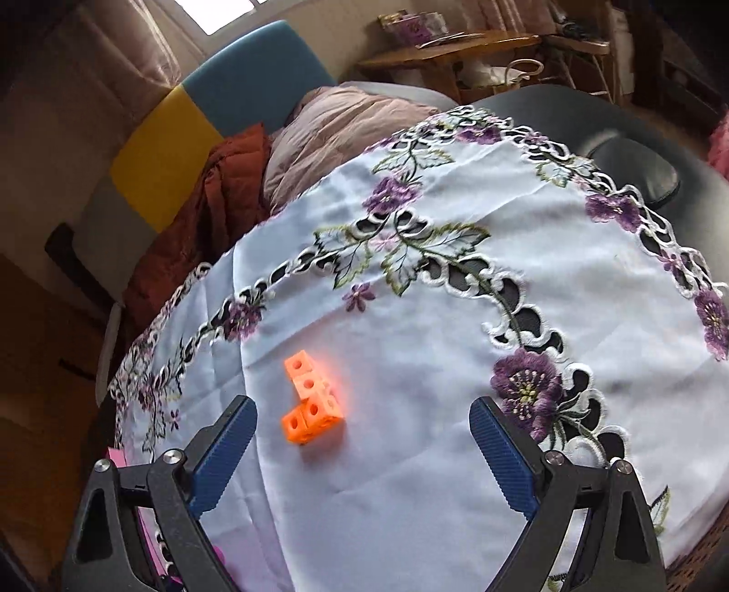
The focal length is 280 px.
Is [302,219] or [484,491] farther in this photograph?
[302,219]

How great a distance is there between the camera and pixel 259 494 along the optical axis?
0.182 meters

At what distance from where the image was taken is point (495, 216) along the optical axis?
20.7 cm

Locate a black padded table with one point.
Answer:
(638,150)

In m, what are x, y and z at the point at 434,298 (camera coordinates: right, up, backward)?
(0.053, 0.015, -0.202)

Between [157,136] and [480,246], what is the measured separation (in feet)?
3.049

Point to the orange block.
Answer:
[310, 401]

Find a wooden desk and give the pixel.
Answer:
[451, 50]

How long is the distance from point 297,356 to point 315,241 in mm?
138

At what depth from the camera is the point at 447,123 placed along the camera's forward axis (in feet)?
0.990

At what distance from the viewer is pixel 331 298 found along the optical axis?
24.6 centimetres

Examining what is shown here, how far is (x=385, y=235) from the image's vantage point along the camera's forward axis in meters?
0.252

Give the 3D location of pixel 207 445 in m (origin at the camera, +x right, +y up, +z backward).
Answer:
(-0.050, -0.040, -0.073)

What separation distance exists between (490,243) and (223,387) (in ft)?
0.915

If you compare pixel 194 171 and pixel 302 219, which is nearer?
pixel 302 219

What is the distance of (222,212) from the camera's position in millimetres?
508

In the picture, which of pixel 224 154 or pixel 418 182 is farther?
pixel 224 154

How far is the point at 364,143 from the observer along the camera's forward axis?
0.391 m

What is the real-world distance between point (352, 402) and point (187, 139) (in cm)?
87.3

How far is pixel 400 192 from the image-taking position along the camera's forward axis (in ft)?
0.889
